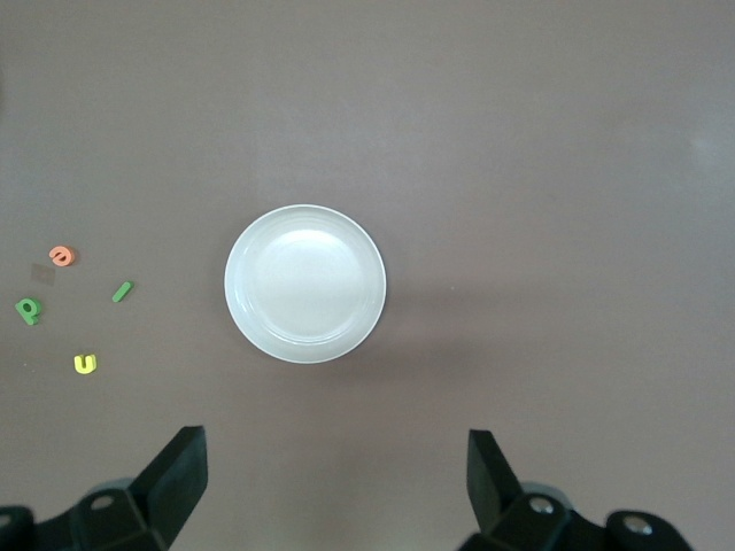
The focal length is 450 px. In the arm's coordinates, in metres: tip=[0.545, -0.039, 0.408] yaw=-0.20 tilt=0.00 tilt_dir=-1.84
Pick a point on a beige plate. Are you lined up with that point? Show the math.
Beige plate: at (306, 284)
Spot straight below the gripper: (358, 286)
Error right in the image ≈ -0.067 m
Error up in the image ≈ 0.004 m
Image right, in the arm's axes = (cos(yaw), sin(yaw)) = (cos(-0.20), sin(-0.20)) = (0.980, -0.199)
Image up, in the arm's axes = (-sin(yaw), cos(yaw)) = (0.199, 0.980)
Move = error right × image right + error up × image up = -0.067 × (0.980, -0.199) + 0.004 × (0.199, 0.980) = (-0.065, 0.017) m
New position = tip + move = (0.545, -0.039) + (-0.065, 0.017) = (0.480, -0.022) m
Distance to move = √((-0.065)² + 0.017²) = 0.067 m
Lined up (within 0.02 m)? 0.067 ≥ 0.02, so no
